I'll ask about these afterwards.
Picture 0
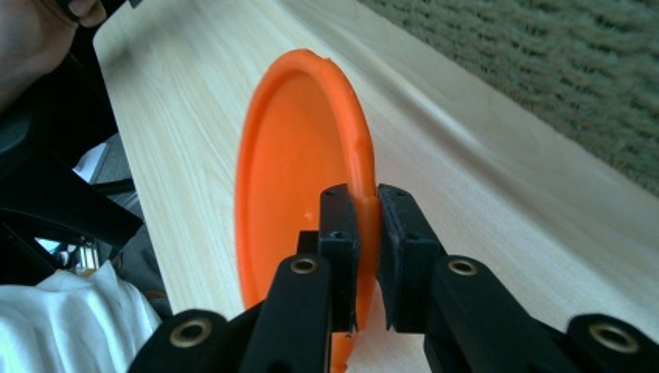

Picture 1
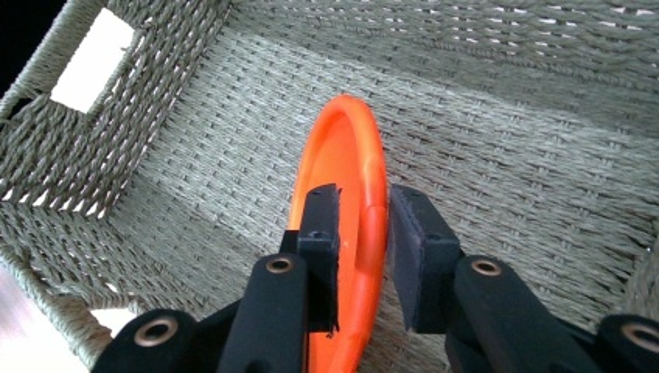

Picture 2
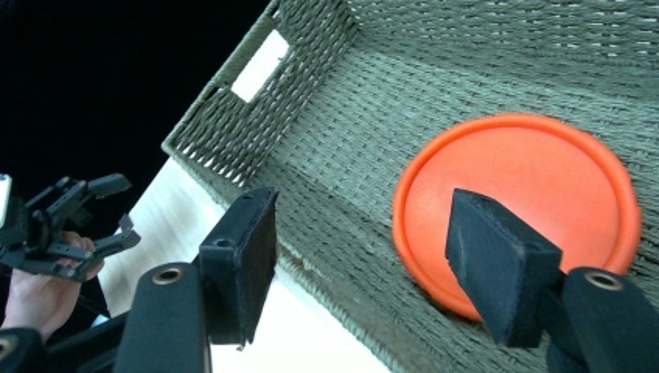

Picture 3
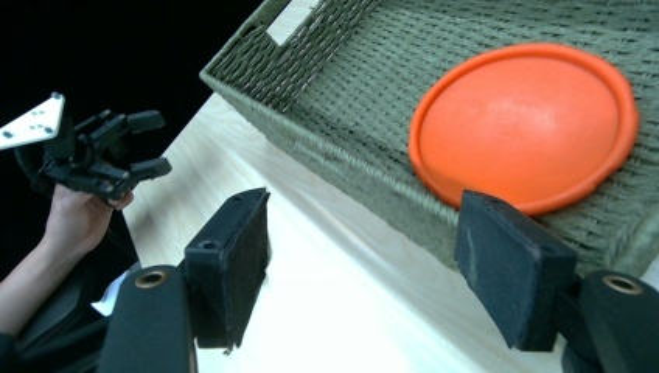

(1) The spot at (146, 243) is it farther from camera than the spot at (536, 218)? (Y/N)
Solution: Y.
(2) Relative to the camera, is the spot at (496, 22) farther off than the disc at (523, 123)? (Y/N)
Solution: Y.
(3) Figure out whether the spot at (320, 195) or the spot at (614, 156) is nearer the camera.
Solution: In the comparison between the spot at (614, 156) and the spot at (320, 195), the closer to the camera is the spot at (614, 156).
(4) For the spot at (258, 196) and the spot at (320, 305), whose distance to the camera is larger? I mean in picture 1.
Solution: Between the spot at (258, 196) and the spot at (320, 305), the more distant from the lens is the spot at (258, 196).
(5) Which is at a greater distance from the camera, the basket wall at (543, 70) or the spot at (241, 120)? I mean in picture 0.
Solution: Of the basket wall at (543, 70) and the spot at (241, 120), the one sitting further away is the spot at (241, 120).
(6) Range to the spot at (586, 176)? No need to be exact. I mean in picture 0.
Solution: The spot at (586, 176) appears at a camera distance of 157 millimetres.
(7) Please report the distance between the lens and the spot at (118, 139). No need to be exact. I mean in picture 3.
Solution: Looking through the camera, the spot at (118, 139) is about 442 millimetres away.
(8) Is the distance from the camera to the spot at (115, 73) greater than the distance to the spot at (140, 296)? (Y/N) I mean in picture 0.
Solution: Y.
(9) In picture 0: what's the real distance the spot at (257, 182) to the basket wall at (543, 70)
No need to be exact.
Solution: In the real scene, the spot at (257, 182) and the basket wall at (543, 70) are separated by 162 millimetres, point to point.
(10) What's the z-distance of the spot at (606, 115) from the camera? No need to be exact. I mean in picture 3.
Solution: The z-distance from the camera to the spot at (606, 115) is 224 millimetres.
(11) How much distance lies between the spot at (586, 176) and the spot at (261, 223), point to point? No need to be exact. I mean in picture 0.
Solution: A string stretched from the spot at (586, 176) to the spot at (261, 223) would measure 171 millimetres.
